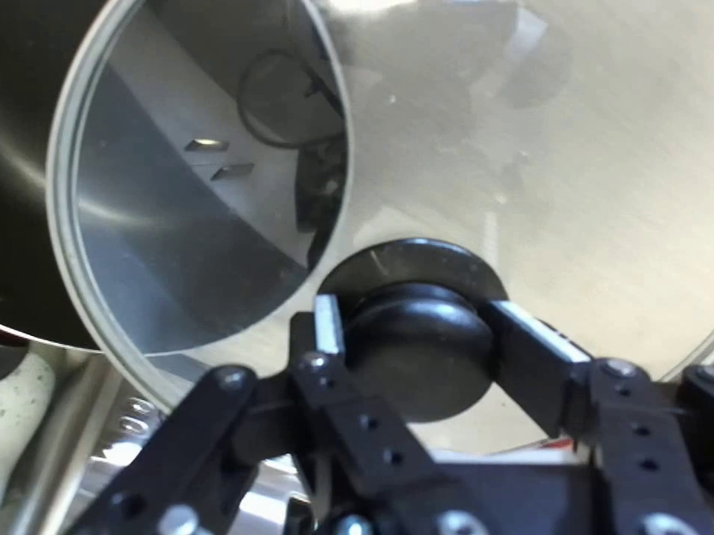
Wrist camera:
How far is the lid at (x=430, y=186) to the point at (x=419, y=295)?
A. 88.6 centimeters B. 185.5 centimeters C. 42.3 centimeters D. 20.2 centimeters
D

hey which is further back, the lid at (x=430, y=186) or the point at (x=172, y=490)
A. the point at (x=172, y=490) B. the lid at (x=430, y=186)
B

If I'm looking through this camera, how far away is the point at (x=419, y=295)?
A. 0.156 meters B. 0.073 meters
A

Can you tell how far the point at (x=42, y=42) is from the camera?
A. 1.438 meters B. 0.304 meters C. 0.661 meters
B

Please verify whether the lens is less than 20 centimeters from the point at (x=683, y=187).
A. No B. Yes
A

